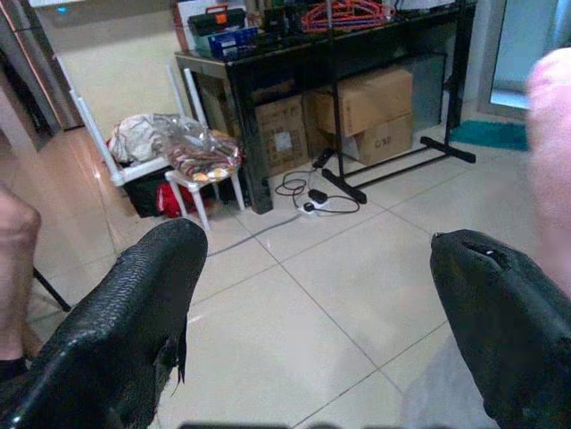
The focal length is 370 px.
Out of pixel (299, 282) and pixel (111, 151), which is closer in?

pixel (299, 282)

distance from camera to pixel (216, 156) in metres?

1.53

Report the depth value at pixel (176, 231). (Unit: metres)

0.09

